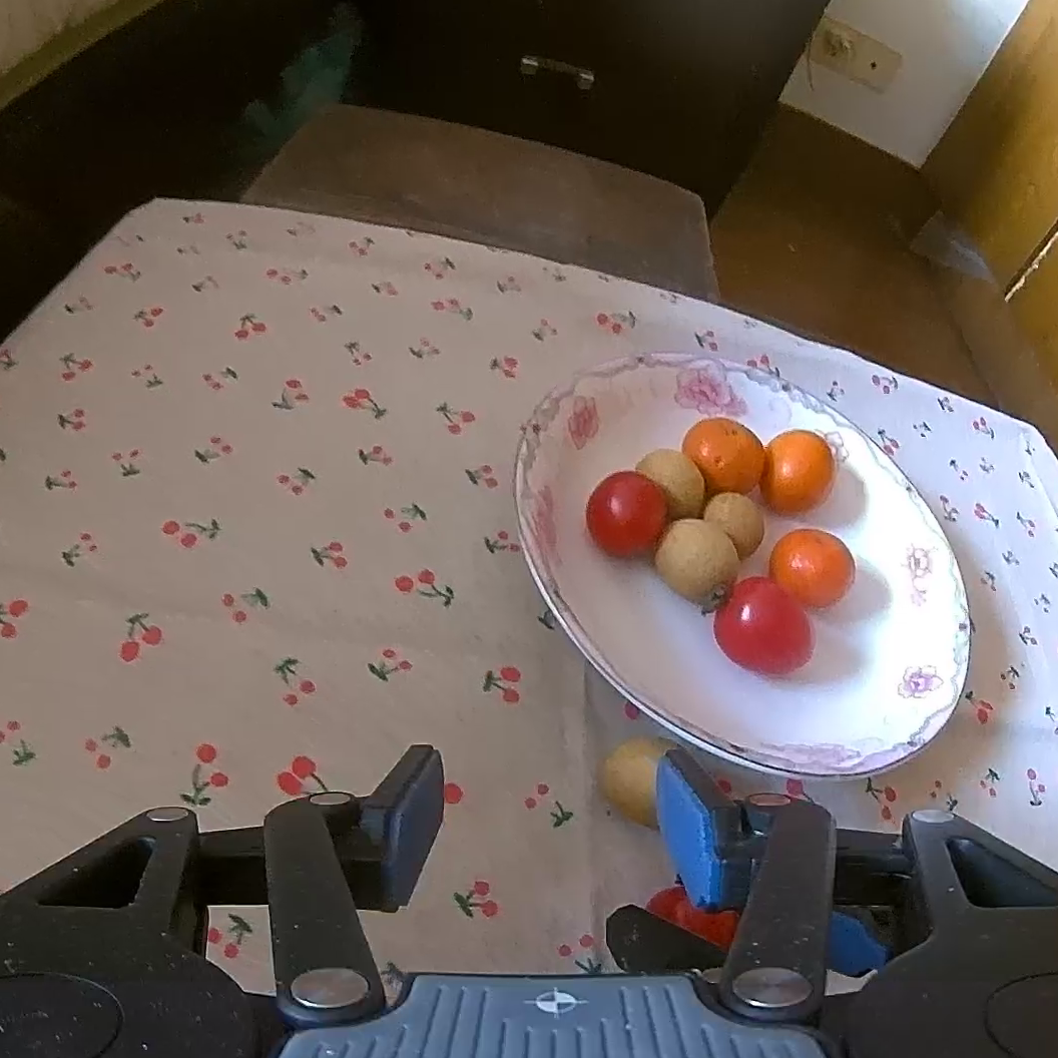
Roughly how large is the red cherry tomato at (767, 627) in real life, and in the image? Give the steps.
Real span ≈ 2.8 cm
Edges: (738, 665), (792, 597)
Span in the image = √((792 − 738)² + (665 − 597)²) = 87 px
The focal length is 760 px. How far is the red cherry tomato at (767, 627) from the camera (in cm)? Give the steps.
Distance = focal length × real span ÷ span in the image = 760 × 2.8 ÷ 87 = 24.5 cm
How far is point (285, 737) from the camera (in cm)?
20.2
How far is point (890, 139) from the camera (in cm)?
107.9
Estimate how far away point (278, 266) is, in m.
0.31
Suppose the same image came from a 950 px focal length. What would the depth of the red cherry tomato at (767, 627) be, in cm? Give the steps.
Distance = focal length × real span ÷ span in the image = 950 × 2.8 ÷ 87 = 30.6 cm
